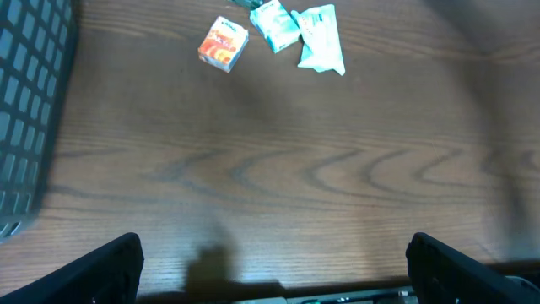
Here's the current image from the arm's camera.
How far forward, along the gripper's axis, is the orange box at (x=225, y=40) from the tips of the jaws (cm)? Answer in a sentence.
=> Counting only the direction the gripper points, the orange box at (x=225, y=40) is ahead of the jaw tips by 38.0 centimetres.
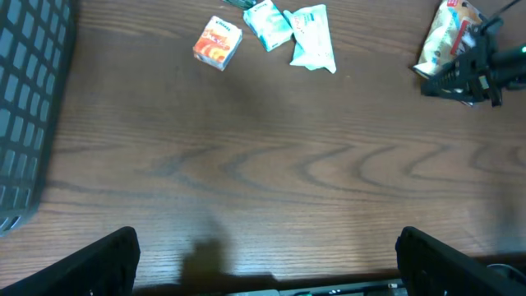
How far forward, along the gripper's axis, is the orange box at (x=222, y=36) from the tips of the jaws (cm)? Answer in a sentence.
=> Counting only the direction the gripper points, the orange box at (x=222, y=36) is ahead of the jaw tips by 38.5 centimetres.
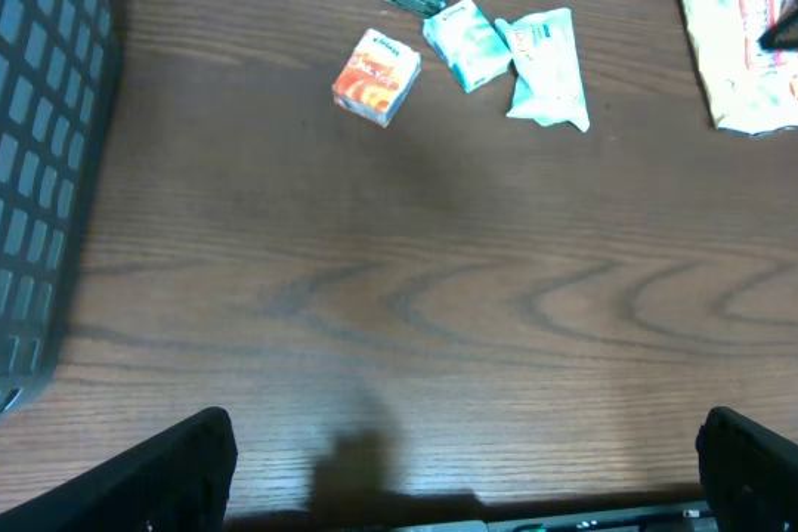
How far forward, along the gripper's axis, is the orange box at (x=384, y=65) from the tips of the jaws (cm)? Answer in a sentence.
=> Counting only the direction the gripper points, the orange box at (x=384, y=65) is ahead of the jaw tips by 38.5 centimetres.
